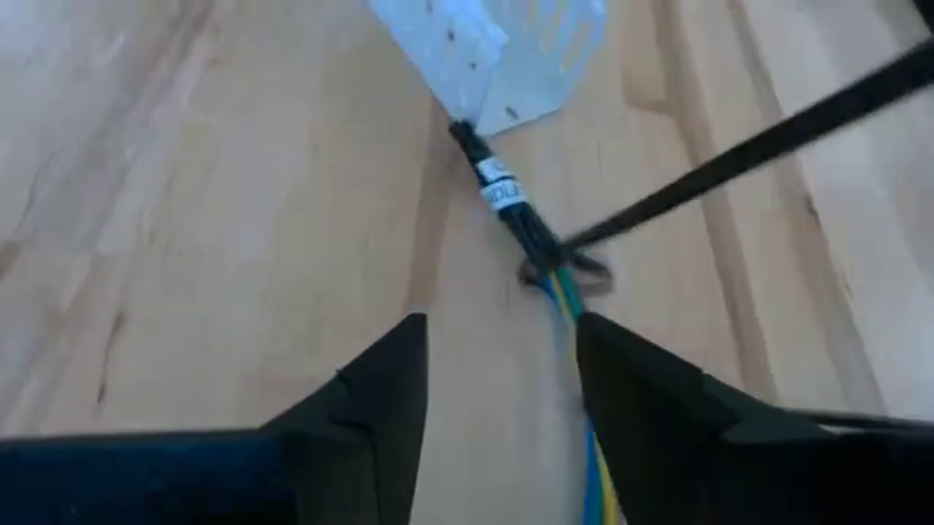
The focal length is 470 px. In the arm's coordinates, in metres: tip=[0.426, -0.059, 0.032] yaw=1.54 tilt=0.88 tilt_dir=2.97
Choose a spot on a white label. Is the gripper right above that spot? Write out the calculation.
White label: at (504, 194)
Where the gripper would land: (477, 386)
Offset right in the picture ≈ 0.007 m
Offset up in the picture ≈ 0.065 m
Picture right, in the arm's axes = (cos(yaw), sin(yaw)) = (cos(1.54), sin(1.54)) = (0.031, 1.000)
Picture up, in the arm's axes = (-sin(yaw), cos(yaw)) = (-1.000, 0.031)
Move = offset right · picture right + offset up · picture up = 0.007 · (0.031, 1.000) + 0.065 · (-1.000, 0.031) = (-0.065, 0.009) m
Target = tip + move = (0.426, -0.059) + (-0.065, 0.009) = (0.361, -0.050) m
Length of the move = √((-0.065)² + 0.009²) = 0.066 m
Lined up (within 0.02 m)? 0.066 ≥ 0.02, so no
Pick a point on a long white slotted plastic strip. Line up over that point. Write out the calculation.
Long white slotted plastic strip: at (498, 51)
Where the gripper would land: (477, 386)
Offset right in the picture ≈ -0.001 m
Offset up in the picture ≈ 0.098 m
Picture right, in the arm's axes = (cos(yaw), sin(yaw)) = (cos(1.54), sin(1.54)) = (0.031, 1.000)
Picture up, in the arm's axes = (-sin(yaw), cos(yaw)) = (-1.000, 0.031)
Move = offset right · picture right + offset up · picture up = -0.001 · (0.031, 1.000) + 0.098 · (-1.000, 0.031) = (-0.098, 0.002) m
Target = tip + move = (0.426, -0.059) + (-0.098, 0.002) = (0.328, -0.057) m
Length of the move = √((-0.098)² + 0.002²) = 0.098 m
Lined up already (within 0.02 m)? 0.098 ≥ 0.02, so no
